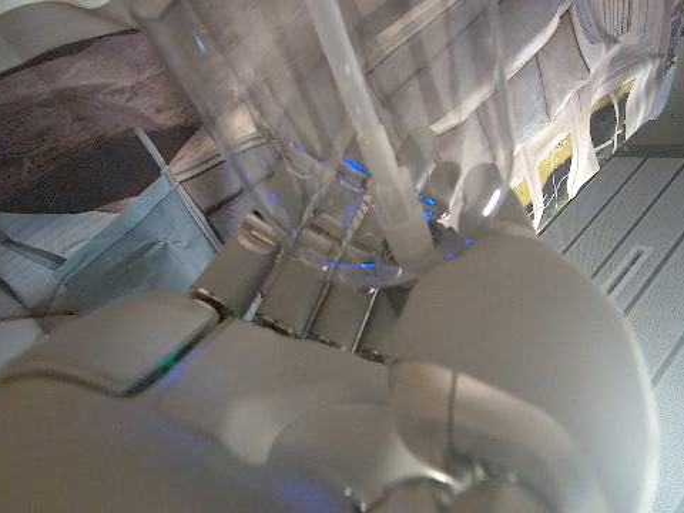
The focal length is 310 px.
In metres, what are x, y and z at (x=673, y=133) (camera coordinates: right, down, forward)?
(1.912, -0.657, 1.676)

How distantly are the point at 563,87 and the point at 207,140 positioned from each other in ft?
2.630

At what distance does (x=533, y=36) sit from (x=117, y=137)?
30.91 inches

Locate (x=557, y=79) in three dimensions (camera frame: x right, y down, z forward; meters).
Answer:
(0.510, -0.386, 0.712)

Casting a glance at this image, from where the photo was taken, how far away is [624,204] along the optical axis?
5.359 ft

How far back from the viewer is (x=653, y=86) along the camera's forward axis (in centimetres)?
87.3

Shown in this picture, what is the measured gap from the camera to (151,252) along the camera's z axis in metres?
0.455

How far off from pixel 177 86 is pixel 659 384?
5.279 ft

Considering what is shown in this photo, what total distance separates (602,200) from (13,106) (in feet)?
7.650

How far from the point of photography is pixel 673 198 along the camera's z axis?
1496mm

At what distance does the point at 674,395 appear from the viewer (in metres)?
0.977

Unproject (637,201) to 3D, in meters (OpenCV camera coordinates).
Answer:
(1.620, -0.277, 1.600)

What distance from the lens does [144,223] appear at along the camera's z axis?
0.444 m

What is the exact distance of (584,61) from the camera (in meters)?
0.751

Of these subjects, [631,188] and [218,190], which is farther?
[631,188]

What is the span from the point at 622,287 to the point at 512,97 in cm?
121.6

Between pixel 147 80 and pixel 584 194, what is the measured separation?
225.0 centimetres

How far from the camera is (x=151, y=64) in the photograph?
49.2 cm

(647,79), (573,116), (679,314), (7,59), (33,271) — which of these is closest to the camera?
(7,59)

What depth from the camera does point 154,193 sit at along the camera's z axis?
0.454m

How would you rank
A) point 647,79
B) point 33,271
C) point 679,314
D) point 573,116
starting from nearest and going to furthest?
point 33,271 → point 573,116 → point 647,79 → point 679,314

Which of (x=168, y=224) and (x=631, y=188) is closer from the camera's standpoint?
(x=168, y=224)
